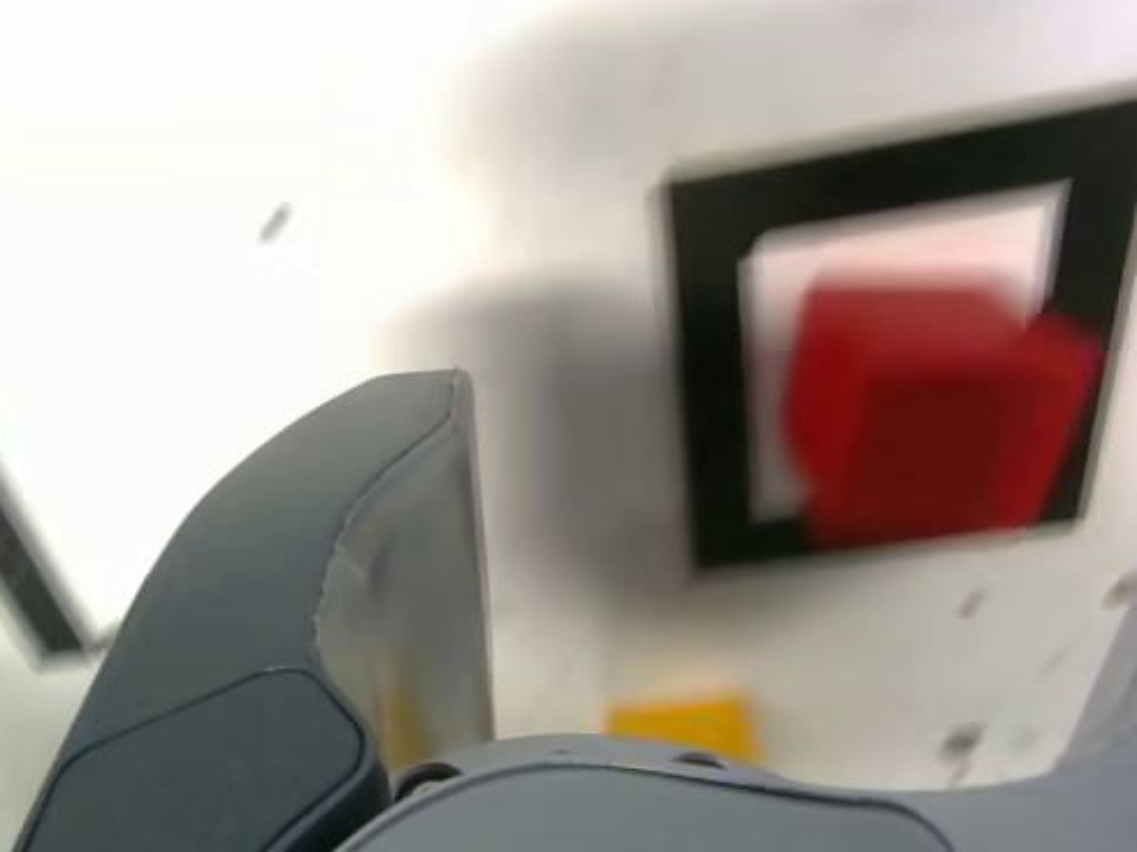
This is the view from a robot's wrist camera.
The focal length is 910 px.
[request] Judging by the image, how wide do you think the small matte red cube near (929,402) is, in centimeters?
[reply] 5.5 centimeters wide.
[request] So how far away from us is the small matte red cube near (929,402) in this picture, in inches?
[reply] 6.5 inches.
